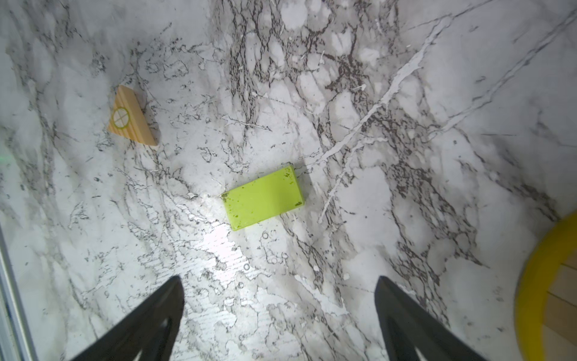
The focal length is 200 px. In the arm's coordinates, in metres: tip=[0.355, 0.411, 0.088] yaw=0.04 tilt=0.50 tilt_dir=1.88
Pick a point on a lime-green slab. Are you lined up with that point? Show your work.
Lime-green slab: at (267, 197)
Where the gripper would land: (291, 240)
Offset right in the image ≈ -0.017 m
Offset up in the image ≈ 0.035 m
Image right, in the arm's axes = (cos(yaw), sin(yaw)) = (cos(0.04), sin(0.04)) = (0.999, 0.040)
Image up, in the arm's axes = (-sin(yaw), cos(yaw)) = (-0.040, 0.999)
Move = offset right × image right + offset up × image up = -0.017 × (0.999, 0.040) + 0.035 × (-0.040, 0.999) = (-0.018, 0.034) m
New position = tip + move = (0.355, 0.411) + (-0.018, 0.034) = (0.337, 0.445) m
Distance to move = √((-0.018)² + 0.034²) = 0.038 m
Lined up (within 0.02 m)? 0.038 ≥ 0.02, so no
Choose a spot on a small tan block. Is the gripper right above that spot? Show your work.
Small tan block: at (129, 124)
Where the gripper would land: (291, 240)
Offset right in the image ≈ -0.138 m
Offset up in the image ≈ 0.092 m
Image right, in the arm's axes = (cos(yaw), sin(yaw)) = (cos(0.04), sin(0.04)) = (0.999, 0.040)
Image up, in the arm's axes = (-sin(yaw), cos(yaw)) = (-0.040, 0.999)
Move = offset right × image right + offset up × image up = -0.138 × (0.999, 0.040) + 0.092 × (-0.040, 0.999) = (-0.142, 0.086) m
New position = tip + move = (0.355, 0.411) + (-0.142, 0.086) = (0.213, 0.497) m
Distance to move = √((-0.142)² + 0.086²) = 0.166 m
Lined up (within 0.02 m)? 0.166 ≥ 0.02, so no
